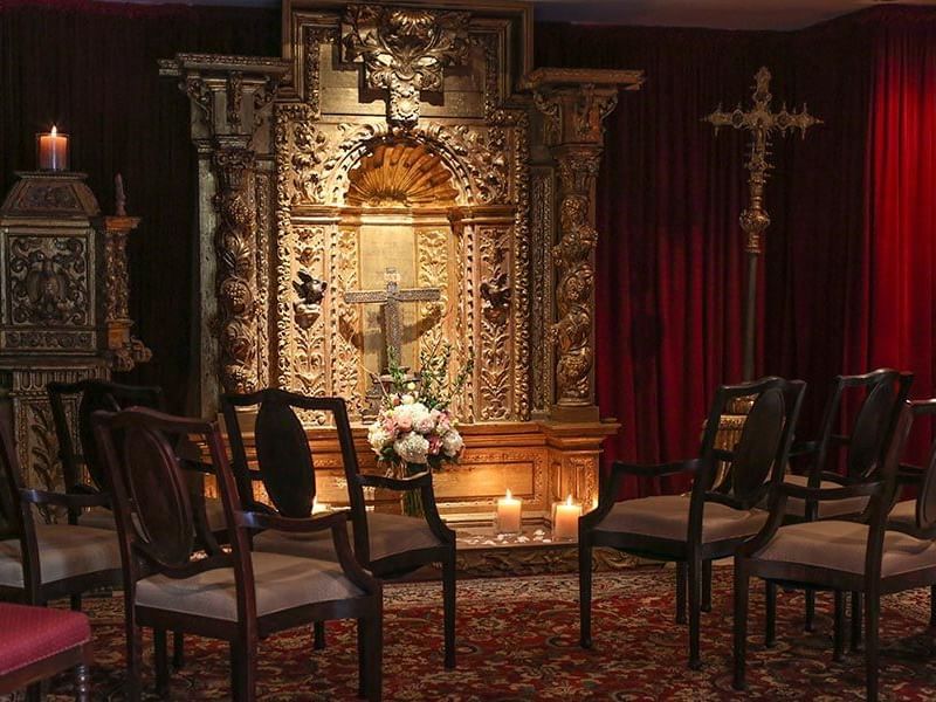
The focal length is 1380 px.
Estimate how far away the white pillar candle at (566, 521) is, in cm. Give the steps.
Edge pixels: (568, 495), (567, 541)
True size ~ 20.6 cm
Size in the image = sqrt((568 - 567)**2 + (541 - 495)**2) = 46 px
Depth = focal length * true size / size in the image = 1380 * 20.6 / 46 = 618.0 cm
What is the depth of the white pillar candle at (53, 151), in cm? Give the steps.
Edge pixels: (53, 125), (53, 172)
True size ~ 19.8 cm
Size in the image = 172 - 125 = 47 px
Depth = focal length * true size / size in the image = 1380 * 19.8 / 47 = 581.4 cm
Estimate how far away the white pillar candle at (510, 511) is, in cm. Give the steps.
Edge pixels: (509, 489), (507, 533)
True size ~ 19.7 cm
Size in the image = sqrt((509 - 507)**2 + (533 - 489)**2) = 44 px
Depth = focal length * true size / size in the image = 1380 * 19.7 / 44 = 617.9 cm
